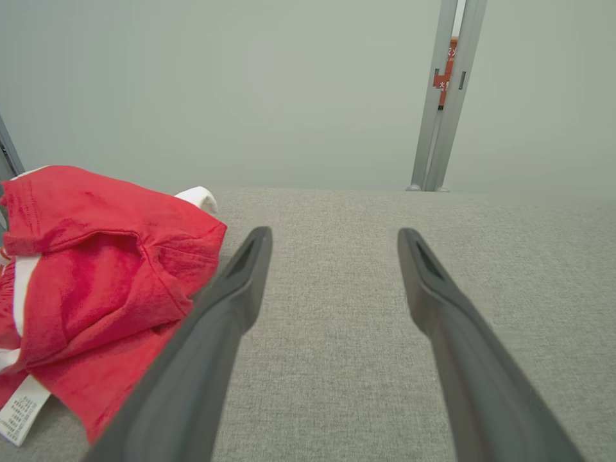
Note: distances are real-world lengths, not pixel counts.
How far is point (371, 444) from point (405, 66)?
0.65 m

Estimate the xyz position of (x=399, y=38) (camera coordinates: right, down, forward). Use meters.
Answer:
(0.179, -0.378, 0.588)

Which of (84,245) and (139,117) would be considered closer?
(84,245)

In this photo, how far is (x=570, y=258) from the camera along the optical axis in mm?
301

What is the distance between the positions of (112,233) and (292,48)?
54.8cm

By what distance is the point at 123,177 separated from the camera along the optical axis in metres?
0.80

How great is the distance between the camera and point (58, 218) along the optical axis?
0.23 metres

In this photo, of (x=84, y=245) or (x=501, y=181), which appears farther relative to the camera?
(x=501, y=181)

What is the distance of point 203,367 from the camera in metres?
0.07

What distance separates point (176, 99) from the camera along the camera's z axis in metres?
0.68

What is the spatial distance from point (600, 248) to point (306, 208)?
332mm

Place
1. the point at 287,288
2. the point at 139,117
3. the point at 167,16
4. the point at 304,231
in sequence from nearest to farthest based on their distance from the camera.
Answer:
the point at 287,288 < the point at 304,231 < the point at 167,16 < the point at 139,117

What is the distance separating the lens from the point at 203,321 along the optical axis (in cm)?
7.2

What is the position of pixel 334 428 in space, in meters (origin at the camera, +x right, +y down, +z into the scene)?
(0.016, 0.117, 0.186)

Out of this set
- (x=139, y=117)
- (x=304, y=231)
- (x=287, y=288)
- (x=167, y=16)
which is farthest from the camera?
(x=139, y=117)

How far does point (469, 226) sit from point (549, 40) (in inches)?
19.96

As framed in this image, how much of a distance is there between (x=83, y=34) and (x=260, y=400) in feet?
2.57

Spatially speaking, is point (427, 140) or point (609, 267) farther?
point (427, 140)

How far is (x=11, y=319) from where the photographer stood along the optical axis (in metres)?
0.18

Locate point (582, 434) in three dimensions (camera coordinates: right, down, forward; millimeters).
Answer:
(163, 122, 174)

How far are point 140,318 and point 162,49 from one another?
0.63 m

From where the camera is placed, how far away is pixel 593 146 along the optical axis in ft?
2.16

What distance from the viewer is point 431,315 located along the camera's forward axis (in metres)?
0.08
